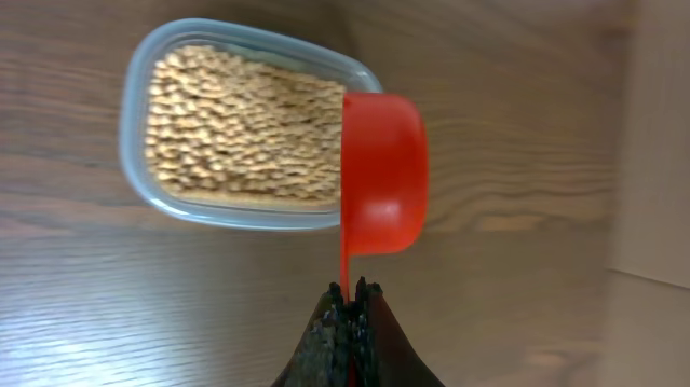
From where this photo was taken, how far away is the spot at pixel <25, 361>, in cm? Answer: approximately 23.0 centimetres
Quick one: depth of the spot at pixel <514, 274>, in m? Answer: approximately 0.433 metres
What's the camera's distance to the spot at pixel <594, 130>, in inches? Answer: approximately 19.1 inches
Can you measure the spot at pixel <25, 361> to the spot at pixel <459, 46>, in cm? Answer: approximately 44.9 centimetres
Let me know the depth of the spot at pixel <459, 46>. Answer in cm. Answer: approximately 36.9 centimetres
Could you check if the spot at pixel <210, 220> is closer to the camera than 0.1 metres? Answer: no
